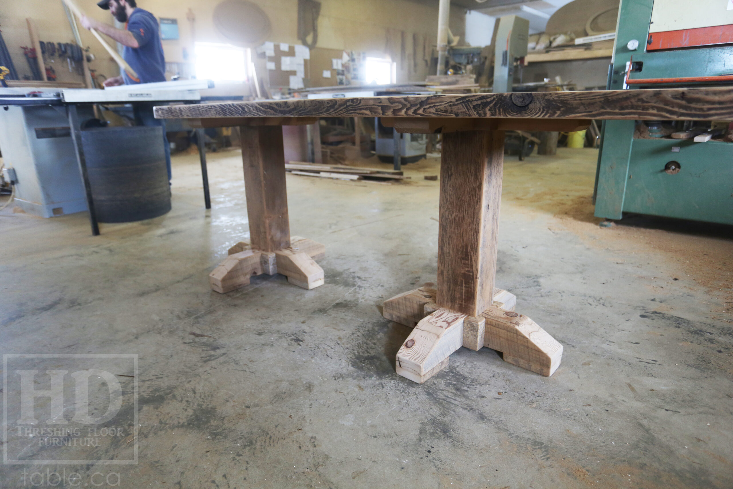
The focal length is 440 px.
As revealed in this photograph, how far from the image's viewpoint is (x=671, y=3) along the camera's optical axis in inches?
91.7

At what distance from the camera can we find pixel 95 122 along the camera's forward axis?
10.5 feet

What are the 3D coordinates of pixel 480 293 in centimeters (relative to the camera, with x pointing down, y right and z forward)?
(16, 37, 142)

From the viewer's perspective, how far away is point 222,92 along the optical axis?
7.91 metres

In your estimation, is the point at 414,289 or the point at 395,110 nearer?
the point at 395,110

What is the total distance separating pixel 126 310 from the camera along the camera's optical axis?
5.90 ft

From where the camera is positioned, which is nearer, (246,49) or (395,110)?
(395,110)

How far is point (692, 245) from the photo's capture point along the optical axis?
8.03 feet

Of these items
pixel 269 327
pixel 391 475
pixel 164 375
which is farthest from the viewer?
pixel 269 327

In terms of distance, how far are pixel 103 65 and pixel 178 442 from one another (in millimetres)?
7133

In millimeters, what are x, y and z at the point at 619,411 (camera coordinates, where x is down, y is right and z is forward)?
(443, 671, 1163)

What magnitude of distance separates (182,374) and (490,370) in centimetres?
96

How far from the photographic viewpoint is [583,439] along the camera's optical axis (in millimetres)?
1071

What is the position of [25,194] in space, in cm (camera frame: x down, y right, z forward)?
(-39, -263, 338)

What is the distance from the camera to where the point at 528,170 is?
5.34 meters

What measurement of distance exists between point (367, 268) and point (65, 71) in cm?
631

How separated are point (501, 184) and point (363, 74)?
9.13 m

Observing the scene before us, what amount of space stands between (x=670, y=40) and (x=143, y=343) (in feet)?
9.67

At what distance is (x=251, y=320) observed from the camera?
1.70 m

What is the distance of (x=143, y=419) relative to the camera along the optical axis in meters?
1.16

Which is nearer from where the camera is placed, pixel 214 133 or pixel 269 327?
pixel 269 327

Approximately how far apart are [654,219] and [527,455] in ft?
8.68

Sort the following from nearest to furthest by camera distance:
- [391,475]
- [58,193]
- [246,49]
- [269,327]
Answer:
[391,475]
[269,327]
[58,193]
[246,49]
